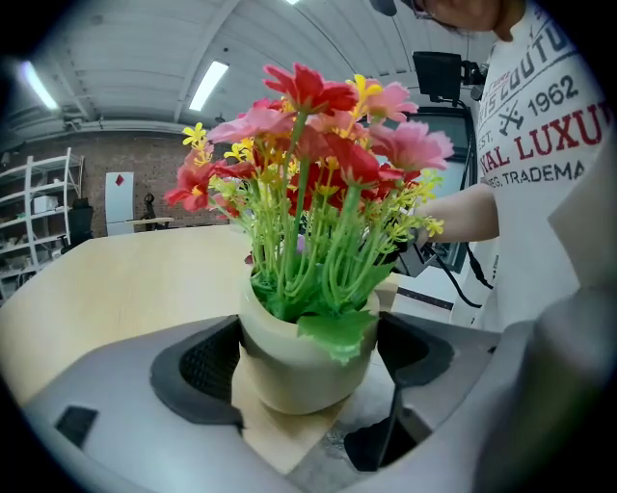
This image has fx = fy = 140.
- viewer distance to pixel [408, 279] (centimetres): 162.9
